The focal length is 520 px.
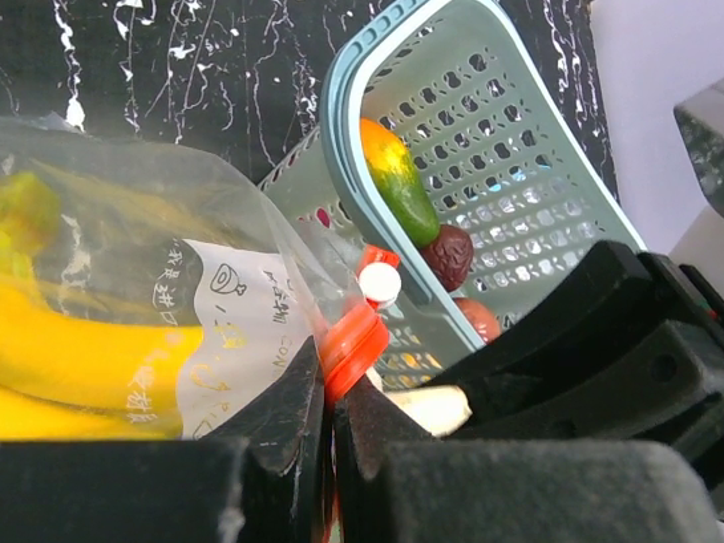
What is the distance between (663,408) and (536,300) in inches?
13.95

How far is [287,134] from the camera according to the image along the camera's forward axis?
0.430 meters

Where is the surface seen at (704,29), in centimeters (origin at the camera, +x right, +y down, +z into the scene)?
(48.0, -33.9, 75.6)

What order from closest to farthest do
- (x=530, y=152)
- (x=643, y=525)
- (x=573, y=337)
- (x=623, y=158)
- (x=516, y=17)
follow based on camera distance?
(x=643, y=525)
(x=573, y=337)
(x=530, y=152)
(x=516, y=17)
(x=623, y=158)

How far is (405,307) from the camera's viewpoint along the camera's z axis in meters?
0.282

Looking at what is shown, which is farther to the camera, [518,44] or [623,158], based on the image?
[623,158]

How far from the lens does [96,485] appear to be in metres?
0.030

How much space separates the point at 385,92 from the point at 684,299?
11.93 inches

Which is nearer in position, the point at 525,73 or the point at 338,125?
the point at 338,125

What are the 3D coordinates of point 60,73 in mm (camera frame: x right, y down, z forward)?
(-196, -129, 329)

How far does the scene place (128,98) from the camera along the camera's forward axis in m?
0.353

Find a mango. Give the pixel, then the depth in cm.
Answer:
(396, 175), 40.6 cm

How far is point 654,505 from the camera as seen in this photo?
0.031 m

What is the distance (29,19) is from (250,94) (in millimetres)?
155

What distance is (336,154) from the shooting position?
0.235 meters

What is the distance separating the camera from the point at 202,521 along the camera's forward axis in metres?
0.030

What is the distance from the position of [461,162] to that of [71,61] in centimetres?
29.5

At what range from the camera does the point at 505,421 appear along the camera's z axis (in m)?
0.166
